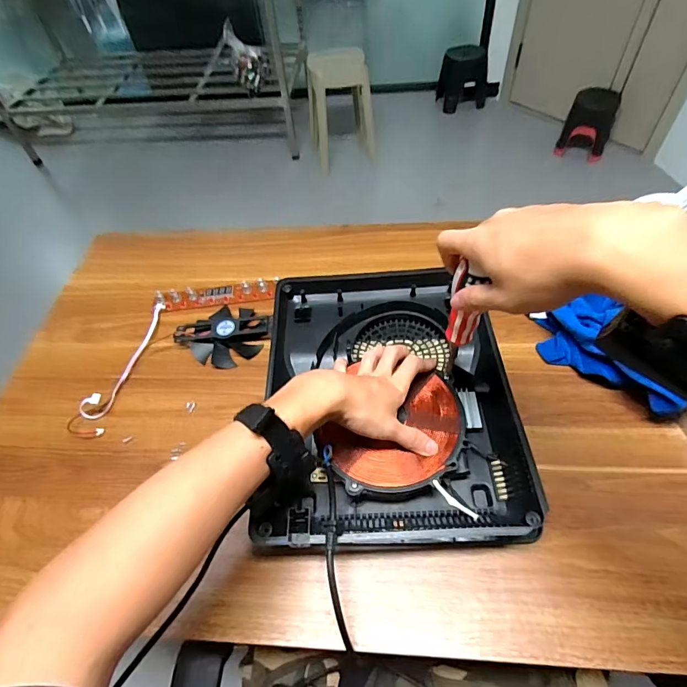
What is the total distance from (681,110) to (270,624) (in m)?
2.688

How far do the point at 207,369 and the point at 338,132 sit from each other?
2.006 metres

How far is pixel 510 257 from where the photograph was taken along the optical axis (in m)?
0.274

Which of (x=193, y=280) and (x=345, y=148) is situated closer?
(x=193, y=280)

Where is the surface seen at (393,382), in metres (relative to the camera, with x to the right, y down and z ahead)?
(0.053, 0.041, 0.444)

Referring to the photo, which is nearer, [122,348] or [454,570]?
[454,570]

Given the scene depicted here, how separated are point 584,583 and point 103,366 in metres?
0.660

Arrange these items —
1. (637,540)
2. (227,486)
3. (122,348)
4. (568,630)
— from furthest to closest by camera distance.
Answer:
(122,348) → (637,540) → (568,630) → (227,486)

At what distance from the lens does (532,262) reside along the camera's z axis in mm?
262

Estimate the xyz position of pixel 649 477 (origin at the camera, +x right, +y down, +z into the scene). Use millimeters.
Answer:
(321, 141, 446)

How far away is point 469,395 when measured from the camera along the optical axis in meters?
0.488

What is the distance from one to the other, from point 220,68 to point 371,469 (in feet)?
8.211

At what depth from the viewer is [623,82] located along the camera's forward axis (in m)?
2.174

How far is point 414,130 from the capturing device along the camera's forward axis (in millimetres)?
2569

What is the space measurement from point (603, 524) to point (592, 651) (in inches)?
4.45

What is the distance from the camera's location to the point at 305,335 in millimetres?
574

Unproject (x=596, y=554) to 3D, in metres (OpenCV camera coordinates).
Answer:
(0.246, 0.205, 0.413)

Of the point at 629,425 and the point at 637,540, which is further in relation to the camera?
the point at 629,425

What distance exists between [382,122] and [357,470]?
8.629 feet

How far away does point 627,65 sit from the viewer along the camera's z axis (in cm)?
212.5

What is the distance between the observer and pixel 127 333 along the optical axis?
668mm

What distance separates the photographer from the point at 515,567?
0.409 metres

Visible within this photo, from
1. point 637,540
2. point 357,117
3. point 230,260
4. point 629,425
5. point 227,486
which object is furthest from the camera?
point 357,117
